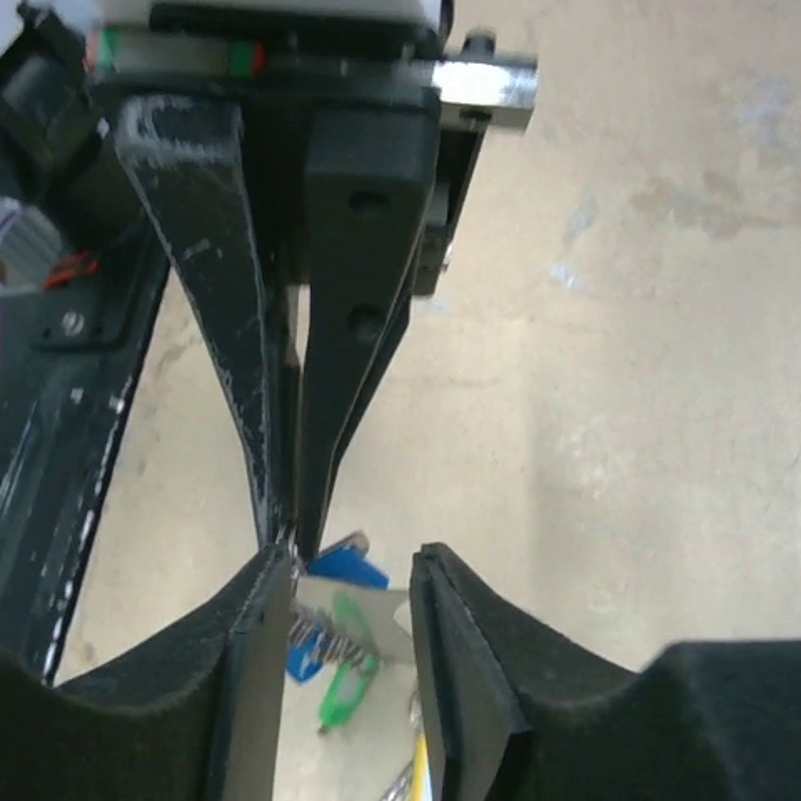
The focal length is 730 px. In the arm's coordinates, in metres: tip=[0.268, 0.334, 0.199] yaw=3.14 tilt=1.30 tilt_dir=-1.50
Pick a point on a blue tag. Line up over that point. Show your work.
Blue tag: at (342, 568)
Where the gripper would land: (477, 668)
Offset right in the picture ≈ -0.018 m
Offset up in the picture ≈ 0.009 m
Picture right, in the arm's axes = (cos(yaw), sin(yaw)) = (cos(3.14), sin(3.14)) = (-1.000, 0.002)
Picture up, in the arm's axes = (-sin(yaw), cos(yaw)) = (-0.002, -1.000)
Move = offset right × picture right + offset up × picture up = -0.018 × (-1.000, 0.002) + 0.009 × (-0.002, -1.000) = (0.018, -0.009) m
New position = tip + move = (0.268, 0.334) + (0.018, -0.009) = (0.286, 0.325) m
Distance to move = √(0.018² + (-0.009)²) = 0.02012 m
Lined up already (within 0.02 m)? 0.02012 ≥ 0.02, so no
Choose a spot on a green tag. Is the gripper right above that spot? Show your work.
Green tag: at (351, 688)
Where the gripper would land: (477, 668)
Offset right in the picture ≈ -0.055 m
Offset up in the picture ≈ -0.007 m
Picture right, in the arm's axes = (cos(yaw), sin(yaw)) = (cos(3.14), sin(3.14)) = (-1.000, 0.002)
Picture up, in the arm's axes = (-sin(yaw), cos(yaw)) = (-0.002, -1.000)
Move = offset right × picture right + offset up × picture up = -0.055 × (-1.000, 0.002) + (-0.007) × (-0.002, -1.000) = (0.055, 0.007) m
New position = tip + move = (0.268, 0.334) + (0.055, 0.007) = (0.323, 0.341) m
Distance to move = √(0.055² + 0.007²) = 0.055 m
Lined up (within 0.02 m)? 0.055 ≥ 0.02, so no
